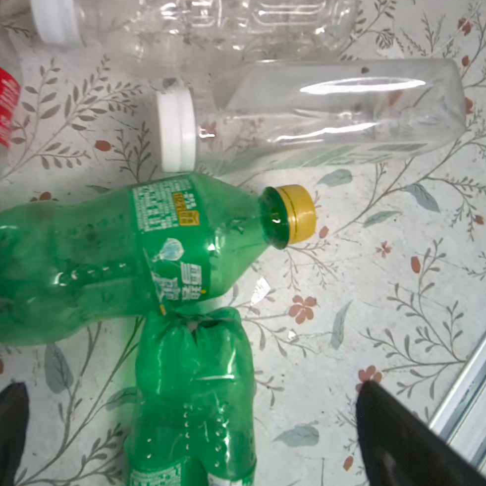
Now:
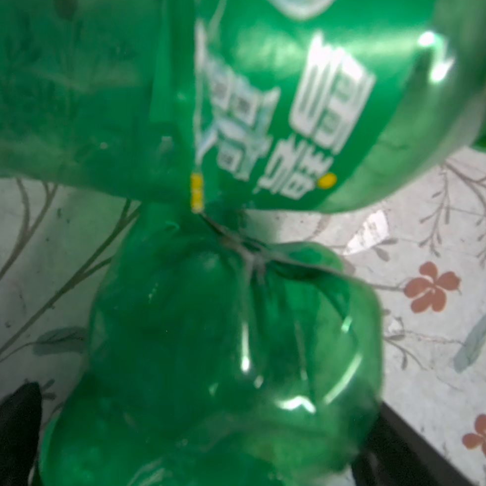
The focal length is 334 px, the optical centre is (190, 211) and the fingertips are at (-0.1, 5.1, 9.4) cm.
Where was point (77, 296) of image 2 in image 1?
[123, 370]
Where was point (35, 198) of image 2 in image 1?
[93, 328]
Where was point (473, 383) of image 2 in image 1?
[347, 353]
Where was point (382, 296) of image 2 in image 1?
[278, 320]
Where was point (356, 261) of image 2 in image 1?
[258, 307]
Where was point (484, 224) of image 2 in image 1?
[316, 267]
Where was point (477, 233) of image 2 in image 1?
[315, 273]
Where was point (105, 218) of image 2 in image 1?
[128, 325]
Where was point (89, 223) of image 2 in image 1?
[121, 330]
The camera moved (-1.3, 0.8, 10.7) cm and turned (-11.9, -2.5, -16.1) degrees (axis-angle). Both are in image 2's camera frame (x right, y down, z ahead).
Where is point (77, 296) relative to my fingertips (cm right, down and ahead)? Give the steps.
Same point in image 1: (123, 370)
Lens distortion: small, but non-square pixels can throw off triangulation
Depth ≈ 10.0 cm
Right of the camera = (x − centre x) × depth / focal length = (77 − 190) × 10.0 / 334 = -3.4 cm
Down from the camera = (y − centre y) × depth / focal length = (296 − 211) × 10.0 / 334 = 2.5 cm
Offset = (right, down, depth) − fingertips = (-3.4, 2.5, 10.0) − (-0.1, 5.1, 9.4) = (-3.3, -2.6, 0.6) cm
Would the fingertips close on that exact spot? no
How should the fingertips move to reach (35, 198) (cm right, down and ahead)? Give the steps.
Same point in image 1: (93, 328)
Lens distortion: small
With the camera's turn undone = (93, 328) rotated by (11.9, 2.5, 16.1) degrees = (94, 227)
Disparity in x = 94 − 35 = 59 px
Pixels from centre = 94 − 190 = -96 px
Depth = (focal length × move right − pixels from centre × move ahead) / disparity = (334 × (-1.3) − (-96) × 10.7) / 59 = (-434.2 − (-1027.2)) / 59 = 593 / 59 = 10.1 cm
Right of the camera = (x − centre x) × depth / focal length = (35 − 190) × 10.1 / 334 = -4.7 cm
Down from the camera = (y − centre y) × depth / focal length = (198 − 211) × 10.1 / 334 = -0.4 cm
Offset = (right, down, depth) − fingertips = (-4.7, -0.4, 10.1) − (-0.1, 5.1, 9.4) = (-4.6, -5.5, 0.7) cm
Would the fingertips close on that exact spot? no
